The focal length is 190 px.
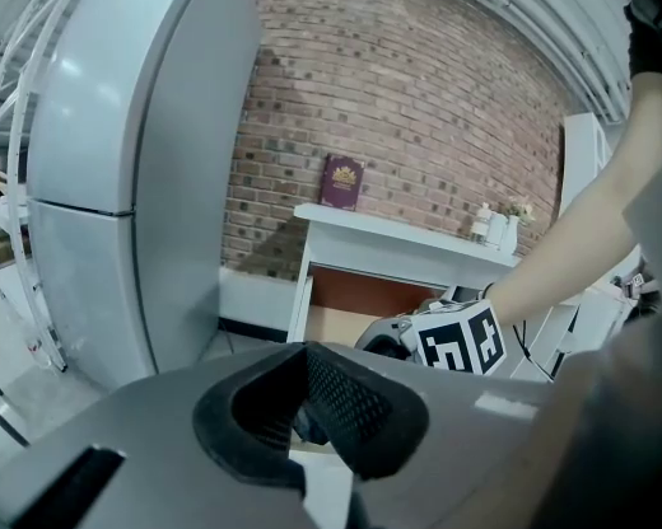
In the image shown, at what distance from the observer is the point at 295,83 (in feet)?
2.030

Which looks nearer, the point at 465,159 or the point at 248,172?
the point at 248,172

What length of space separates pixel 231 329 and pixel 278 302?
32.9 cm

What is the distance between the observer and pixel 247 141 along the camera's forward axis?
685mm

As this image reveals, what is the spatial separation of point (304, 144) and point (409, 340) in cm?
81.3

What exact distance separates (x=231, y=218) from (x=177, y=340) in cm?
56.1

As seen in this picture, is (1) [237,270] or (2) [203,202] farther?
(1) [237,270]

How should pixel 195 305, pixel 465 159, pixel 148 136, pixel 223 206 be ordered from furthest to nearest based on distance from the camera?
pixel 465 159 > pixel 223 206 > pixel 195 305 > pixel 148 136

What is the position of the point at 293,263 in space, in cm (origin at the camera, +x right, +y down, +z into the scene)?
(-17.8, -0.2, 90.3)

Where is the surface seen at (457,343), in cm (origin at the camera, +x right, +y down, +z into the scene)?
(11.6, 7.4, 15.9)

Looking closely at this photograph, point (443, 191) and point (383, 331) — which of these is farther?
point (443, 191)

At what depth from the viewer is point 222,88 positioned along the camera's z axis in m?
0.397

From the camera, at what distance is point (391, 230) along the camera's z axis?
0.275m

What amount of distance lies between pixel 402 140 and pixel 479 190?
0.516 m

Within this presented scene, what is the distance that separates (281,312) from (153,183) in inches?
32.18

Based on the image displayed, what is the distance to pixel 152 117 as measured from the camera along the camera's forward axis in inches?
8.25

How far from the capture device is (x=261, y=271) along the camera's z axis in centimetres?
89.9

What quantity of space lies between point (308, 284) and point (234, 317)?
0.799 metres

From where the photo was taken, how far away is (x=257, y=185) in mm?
759

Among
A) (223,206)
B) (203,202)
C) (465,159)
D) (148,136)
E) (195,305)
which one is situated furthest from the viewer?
(465,159)

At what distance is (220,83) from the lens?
0.378 meters

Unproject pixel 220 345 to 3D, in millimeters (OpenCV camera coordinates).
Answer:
(-549, 430, 860)

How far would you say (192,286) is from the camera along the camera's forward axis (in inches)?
22.91
